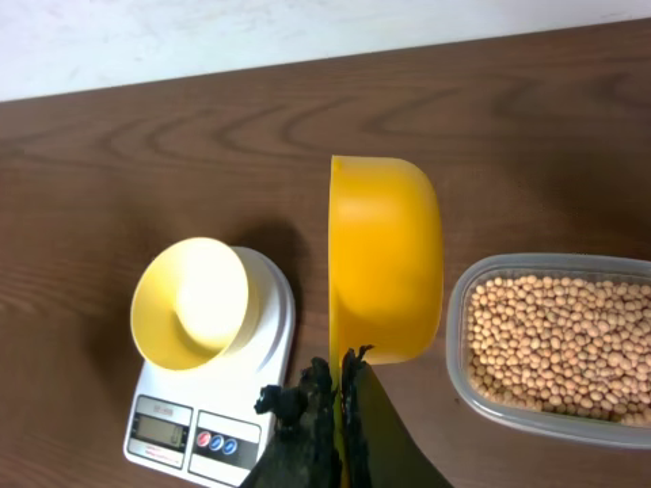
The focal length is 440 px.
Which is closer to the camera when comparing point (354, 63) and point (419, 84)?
point (419, 84)

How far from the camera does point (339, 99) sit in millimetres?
516

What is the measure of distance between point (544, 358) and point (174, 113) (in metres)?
0.53

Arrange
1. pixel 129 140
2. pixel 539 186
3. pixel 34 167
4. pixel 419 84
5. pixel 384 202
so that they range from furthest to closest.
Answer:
pixel 34 167, pixel 129 140, pixel 419 84, pixel 539 186, pixel 384 202

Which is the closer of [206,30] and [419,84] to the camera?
[419,84]

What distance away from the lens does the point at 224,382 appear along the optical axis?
41.0 centimetres

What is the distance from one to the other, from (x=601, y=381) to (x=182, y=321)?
0.35 m

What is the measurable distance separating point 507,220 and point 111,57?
1.816ft

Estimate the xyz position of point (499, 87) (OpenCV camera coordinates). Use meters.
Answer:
(0.182, -0.164, 0.457)

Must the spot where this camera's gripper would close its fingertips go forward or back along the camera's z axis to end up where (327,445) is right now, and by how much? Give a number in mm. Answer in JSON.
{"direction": "back", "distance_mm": 28}

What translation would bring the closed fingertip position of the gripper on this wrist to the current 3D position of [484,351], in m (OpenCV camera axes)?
(0.120, 0.046, 0.234)

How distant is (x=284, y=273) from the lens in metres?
0.46

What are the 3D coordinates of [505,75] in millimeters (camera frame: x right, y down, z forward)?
(190, -178, 461)

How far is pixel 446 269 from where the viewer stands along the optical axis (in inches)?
15.98

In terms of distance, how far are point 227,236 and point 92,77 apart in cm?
36.7

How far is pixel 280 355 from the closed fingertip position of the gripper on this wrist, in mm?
319

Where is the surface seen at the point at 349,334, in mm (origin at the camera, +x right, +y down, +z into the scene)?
(6, 22, 105)

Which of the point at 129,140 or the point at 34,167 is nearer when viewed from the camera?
the point at 129,140

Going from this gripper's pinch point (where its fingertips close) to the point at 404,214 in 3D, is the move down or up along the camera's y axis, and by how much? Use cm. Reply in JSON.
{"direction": "up", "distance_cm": 4.2}

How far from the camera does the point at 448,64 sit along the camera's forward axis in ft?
1.60

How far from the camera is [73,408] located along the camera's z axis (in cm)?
48.3

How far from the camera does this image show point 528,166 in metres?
0.42

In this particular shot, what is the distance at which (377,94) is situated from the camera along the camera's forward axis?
0.50 meters

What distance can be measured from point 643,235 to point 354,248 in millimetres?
365

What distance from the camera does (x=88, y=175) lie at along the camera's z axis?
2.013 feet

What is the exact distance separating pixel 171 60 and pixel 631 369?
0.61 metres

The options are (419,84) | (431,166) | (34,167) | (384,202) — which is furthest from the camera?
(34,167)
